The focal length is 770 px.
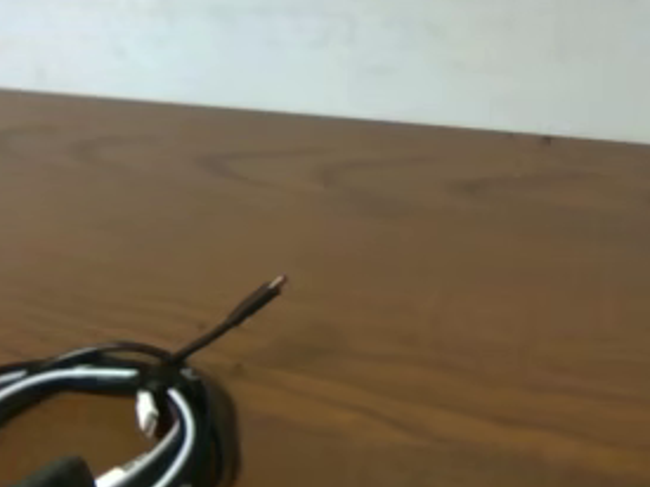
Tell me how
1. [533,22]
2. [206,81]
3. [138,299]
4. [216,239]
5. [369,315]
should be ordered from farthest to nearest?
[206,81] → [533,22] → [216,239] → [138,299] → [369,315]

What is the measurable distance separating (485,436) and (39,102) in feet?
1.84

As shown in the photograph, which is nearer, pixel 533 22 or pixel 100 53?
pixel 533 22

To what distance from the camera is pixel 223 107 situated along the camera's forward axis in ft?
2.28

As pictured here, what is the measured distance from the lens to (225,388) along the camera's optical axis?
375mm

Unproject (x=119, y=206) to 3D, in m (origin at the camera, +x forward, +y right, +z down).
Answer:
(0.550, -0.134, -0.024)

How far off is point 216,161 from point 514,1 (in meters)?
0.25

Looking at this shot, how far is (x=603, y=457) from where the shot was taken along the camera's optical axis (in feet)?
1.01

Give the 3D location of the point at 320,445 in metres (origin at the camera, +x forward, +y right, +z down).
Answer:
(0.336, -0.001, 0.087)

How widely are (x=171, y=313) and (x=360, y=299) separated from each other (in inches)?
3.99

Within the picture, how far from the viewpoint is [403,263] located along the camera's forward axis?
0.45 m

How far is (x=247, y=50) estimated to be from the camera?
65.8cm

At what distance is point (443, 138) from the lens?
23.60 inches

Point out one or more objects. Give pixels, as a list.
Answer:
- ring (180, 457)

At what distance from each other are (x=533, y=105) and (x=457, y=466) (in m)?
0.35

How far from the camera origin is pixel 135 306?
17.43 inches

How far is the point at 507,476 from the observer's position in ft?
1.00

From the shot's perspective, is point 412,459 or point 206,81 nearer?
point 412,459
